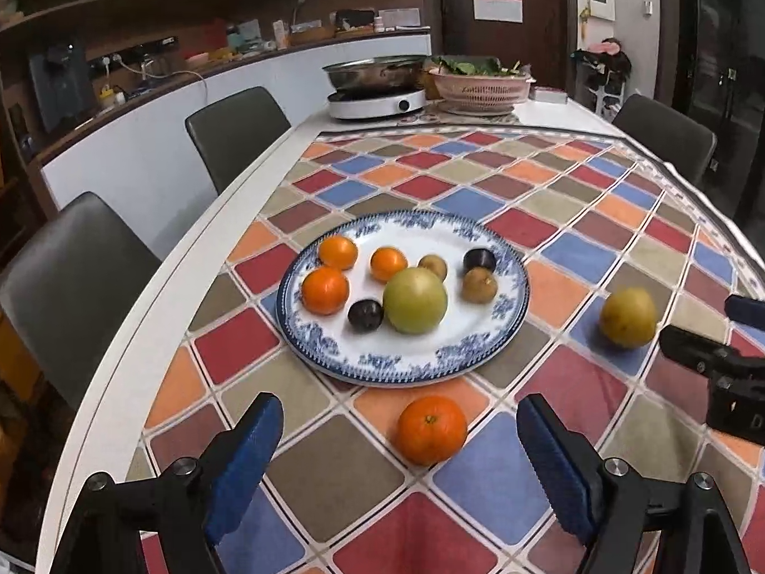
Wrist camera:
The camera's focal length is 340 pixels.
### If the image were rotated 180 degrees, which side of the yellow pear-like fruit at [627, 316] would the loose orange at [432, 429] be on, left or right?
Right

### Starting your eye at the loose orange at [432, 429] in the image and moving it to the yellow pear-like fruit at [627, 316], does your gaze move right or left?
Right

